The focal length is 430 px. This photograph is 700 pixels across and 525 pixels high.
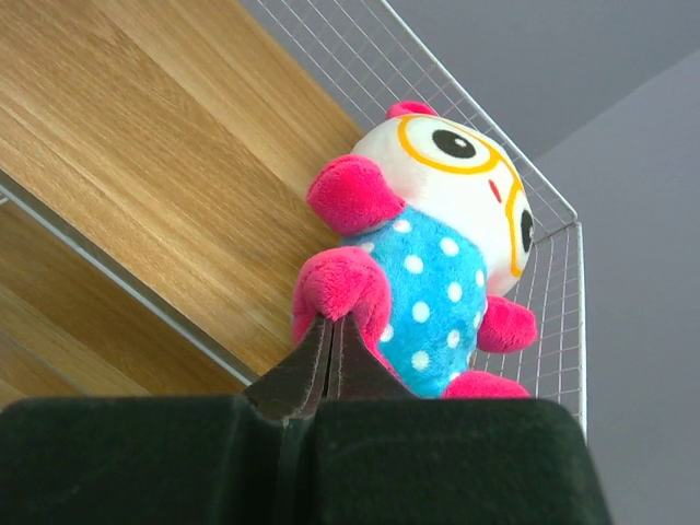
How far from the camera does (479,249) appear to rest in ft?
0.61

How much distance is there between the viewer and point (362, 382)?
0.09 metres

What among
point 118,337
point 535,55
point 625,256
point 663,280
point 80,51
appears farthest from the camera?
point 535,55

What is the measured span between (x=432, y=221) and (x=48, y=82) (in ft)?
0.55

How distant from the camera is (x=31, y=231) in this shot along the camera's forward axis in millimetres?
297

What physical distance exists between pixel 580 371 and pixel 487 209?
0.09 m

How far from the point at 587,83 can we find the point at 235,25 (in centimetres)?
54.6

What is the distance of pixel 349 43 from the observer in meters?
0.60

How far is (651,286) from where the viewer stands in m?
0.50

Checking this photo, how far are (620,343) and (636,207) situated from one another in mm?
181

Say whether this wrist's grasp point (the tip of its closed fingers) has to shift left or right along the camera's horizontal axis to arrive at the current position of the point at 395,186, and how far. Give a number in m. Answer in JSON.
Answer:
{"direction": "right", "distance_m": 0.025}

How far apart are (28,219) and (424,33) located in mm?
510

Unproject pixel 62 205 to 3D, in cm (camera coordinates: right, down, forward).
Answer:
(-10.7, -2.2, 15.6)

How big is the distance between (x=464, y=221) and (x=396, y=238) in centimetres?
3.3

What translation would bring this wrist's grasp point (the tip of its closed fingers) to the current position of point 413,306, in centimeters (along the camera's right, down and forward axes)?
(2.9, -0.4, 1.6)

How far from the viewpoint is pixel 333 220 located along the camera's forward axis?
7.10 inches

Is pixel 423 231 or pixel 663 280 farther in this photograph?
pixel 663 280

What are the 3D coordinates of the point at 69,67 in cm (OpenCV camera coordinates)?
(-12.1, -8.4, 18.0)

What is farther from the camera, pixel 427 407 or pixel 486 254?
pixel 486 254

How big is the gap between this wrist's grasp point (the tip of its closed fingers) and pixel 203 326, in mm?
57

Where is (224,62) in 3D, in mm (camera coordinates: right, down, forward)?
(-73, -114, 241)

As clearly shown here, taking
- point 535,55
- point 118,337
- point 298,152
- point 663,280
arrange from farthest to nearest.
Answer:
point 535,55, point 663,280, point 118,337, point 298,152

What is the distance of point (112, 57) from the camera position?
0.20 meters

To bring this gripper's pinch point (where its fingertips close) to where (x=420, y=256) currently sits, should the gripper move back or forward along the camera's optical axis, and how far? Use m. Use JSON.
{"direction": "forward", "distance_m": 0.023}

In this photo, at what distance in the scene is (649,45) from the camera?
55.9 centimetres

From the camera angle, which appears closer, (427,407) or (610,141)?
(427,407)

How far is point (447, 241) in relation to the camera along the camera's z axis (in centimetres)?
17.8
